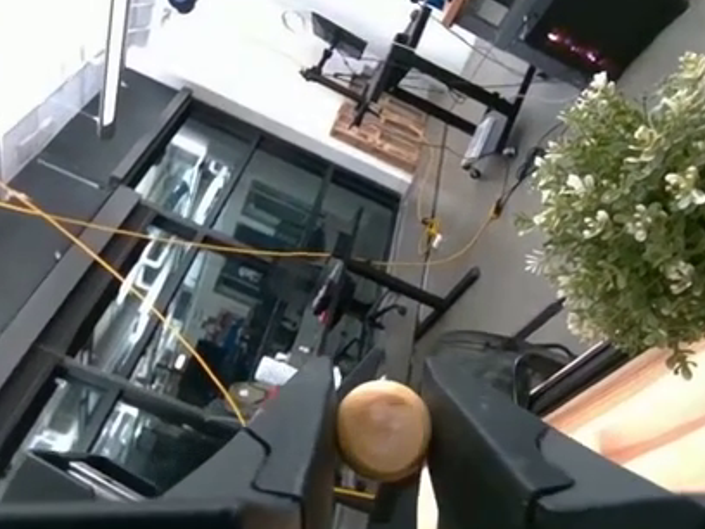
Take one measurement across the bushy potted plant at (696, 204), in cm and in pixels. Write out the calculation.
Physical span ≈ 16.0 cm
Edge pixels: (696, 54), (696, 341)
Span in the image = 341 - 54 = 287 px
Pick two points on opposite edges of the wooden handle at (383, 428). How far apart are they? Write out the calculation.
Physical span ≈ 1.6 cm
Edge pixels: (383, 381), (383, 481)
Span in the image = 481 - 381 = 100 px
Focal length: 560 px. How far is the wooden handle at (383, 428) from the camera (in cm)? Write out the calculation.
Depth = focal length × physical span / span in the image = 560 × 1.6 / 100 = 9.0 cm
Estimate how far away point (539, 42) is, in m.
2.80
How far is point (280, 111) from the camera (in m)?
4.93
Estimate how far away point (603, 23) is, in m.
2.64
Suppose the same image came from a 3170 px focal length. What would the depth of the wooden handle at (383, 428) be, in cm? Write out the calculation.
Depth = focal length × physical span / span in the image = 3170 × 1.6 / 100 = 50.7 cm
